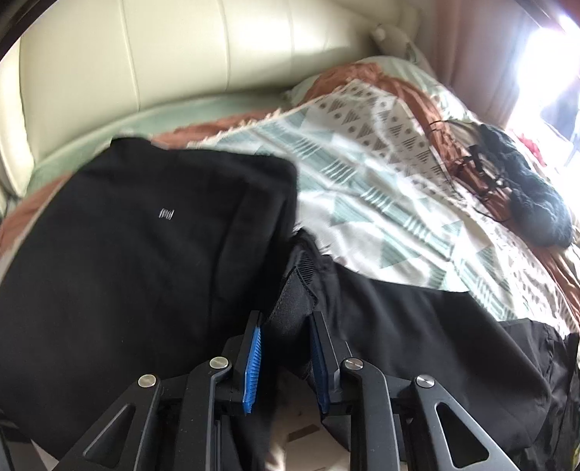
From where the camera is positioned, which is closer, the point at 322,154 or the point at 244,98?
the point at 322,154

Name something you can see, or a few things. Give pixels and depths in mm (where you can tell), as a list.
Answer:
- cream padded headboard [166,57]
- folded black garment [128,258]: 137 mm

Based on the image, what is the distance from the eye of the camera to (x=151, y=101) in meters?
0.405

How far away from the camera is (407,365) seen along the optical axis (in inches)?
6.99

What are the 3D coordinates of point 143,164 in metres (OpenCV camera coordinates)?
(-0.150, -0.077, 0.203)

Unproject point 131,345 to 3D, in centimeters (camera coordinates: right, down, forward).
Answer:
(-9.0, 6.1, 10.2)

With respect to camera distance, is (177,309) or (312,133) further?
(312,133)

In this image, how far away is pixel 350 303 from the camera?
213 mm

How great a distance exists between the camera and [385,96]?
0.485 metres

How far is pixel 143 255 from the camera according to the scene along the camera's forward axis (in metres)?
0.142

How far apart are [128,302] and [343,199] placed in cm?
29.7

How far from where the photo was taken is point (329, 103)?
19.33 inches

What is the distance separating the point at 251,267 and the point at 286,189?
3.50 inches

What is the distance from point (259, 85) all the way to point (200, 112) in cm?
21.8

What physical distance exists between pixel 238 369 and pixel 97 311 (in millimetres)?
112

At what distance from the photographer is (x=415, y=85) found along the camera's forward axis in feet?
1.804

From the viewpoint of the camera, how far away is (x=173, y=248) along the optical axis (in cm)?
15.2

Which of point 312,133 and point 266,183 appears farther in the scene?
point 312,133
